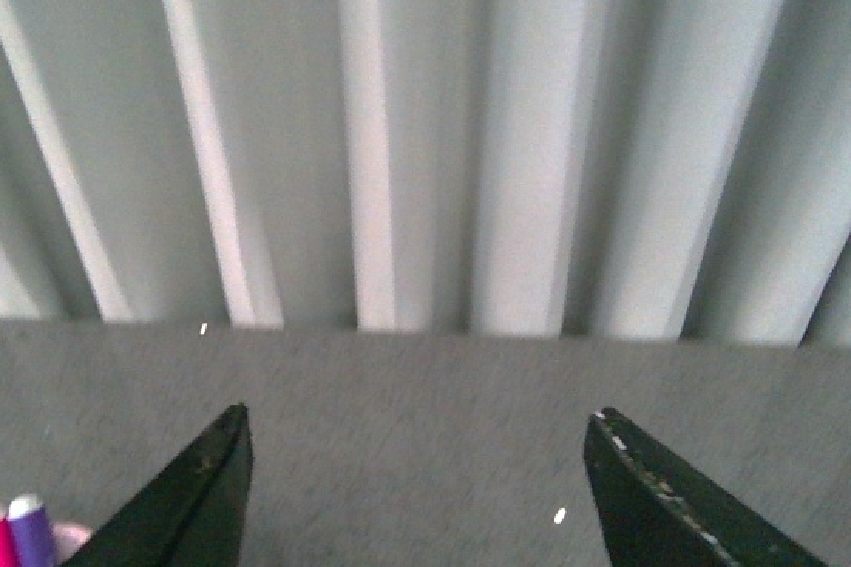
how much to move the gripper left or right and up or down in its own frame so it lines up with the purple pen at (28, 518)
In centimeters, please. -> 15.6 cm to the left and 15.7 cm down
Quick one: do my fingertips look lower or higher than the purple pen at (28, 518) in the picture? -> higher
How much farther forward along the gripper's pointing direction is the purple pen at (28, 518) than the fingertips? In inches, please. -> approximately 4.2 in
